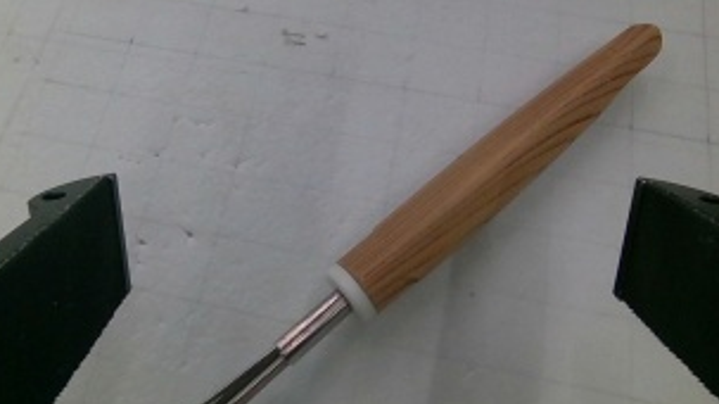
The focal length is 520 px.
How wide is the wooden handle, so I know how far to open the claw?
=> 17 mm
